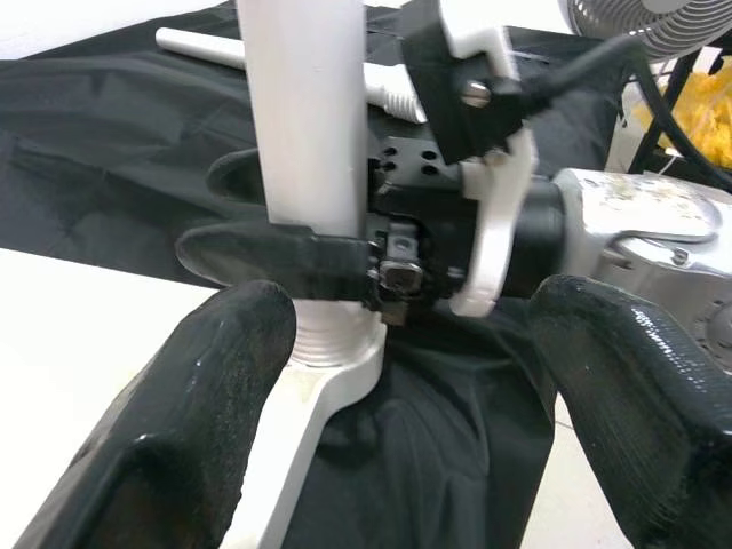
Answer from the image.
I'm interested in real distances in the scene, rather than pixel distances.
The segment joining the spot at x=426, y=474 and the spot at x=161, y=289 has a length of 6.2 inches.
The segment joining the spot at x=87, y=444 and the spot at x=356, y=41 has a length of 4.5 inches.
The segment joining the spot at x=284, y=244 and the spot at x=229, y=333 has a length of 2.9 inches.
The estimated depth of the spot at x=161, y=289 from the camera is 9.3 inches.
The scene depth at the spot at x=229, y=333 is 2.8 inches.
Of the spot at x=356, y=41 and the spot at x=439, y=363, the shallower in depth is the spot at x=356, y=41.
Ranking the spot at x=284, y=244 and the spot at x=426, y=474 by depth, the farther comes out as the spot at x=426, y=474.
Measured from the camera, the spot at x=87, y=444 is 2.3 inches away.
